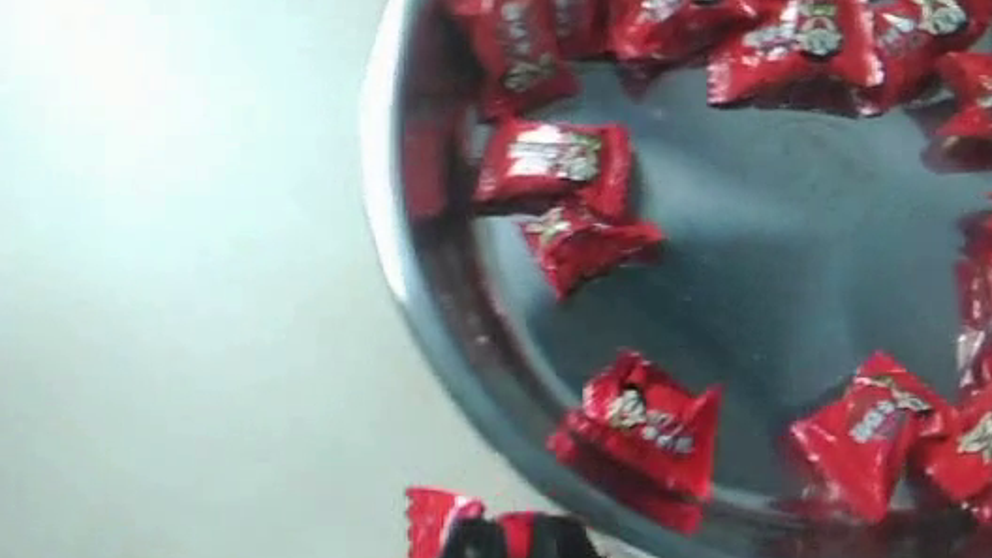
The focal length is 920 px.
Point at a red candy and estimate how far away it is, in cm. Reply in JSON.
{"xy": [536, 160], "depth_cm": 25.5}
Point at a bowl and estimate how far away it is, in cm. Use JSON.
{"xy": [812, 224], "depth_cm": 25.9}
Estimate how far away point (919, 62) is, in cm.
24.8
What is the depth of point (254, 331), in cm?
26.9
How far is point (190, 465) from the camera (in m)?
0.265
